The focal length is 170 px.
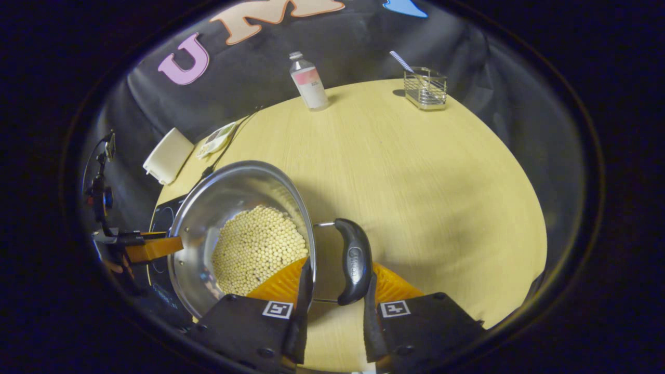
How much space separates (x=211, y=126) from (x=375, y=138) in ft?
2.232

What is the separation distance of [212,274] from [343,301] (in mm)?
213

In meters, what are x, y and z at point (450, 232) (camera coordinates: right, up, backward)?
(0.132, -0.053, -0.151)

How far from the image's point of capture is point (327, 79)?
0.432 metres

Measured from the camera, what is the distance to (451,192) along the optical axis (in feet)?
0.578

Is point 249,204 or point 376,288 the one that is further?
point 249,204

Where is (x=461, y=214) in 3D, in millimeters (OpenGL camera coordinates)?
(153, -32, -158)

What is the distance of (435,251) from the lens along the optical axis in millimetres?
145

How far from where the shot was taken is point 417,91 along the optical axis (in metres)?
0.264

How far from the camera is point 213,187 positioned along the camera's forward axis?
195 millimetres

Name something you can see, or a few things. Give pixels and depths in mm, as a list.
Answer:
- pot (228, 192): 206 mm

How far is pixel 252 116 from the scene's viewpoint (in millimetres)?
475

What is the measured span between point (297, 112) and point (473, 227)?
453mm

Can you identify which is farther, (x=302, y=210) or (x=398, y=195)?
(x=398, y=195)

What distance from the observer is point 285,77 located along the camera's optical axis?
40.7 cm

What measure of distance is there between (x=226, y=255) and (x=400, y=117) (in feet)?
1.329

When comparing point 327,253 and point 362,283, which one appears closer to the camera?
point 362,283

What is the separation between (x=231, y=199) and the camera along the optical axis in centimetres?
21.2
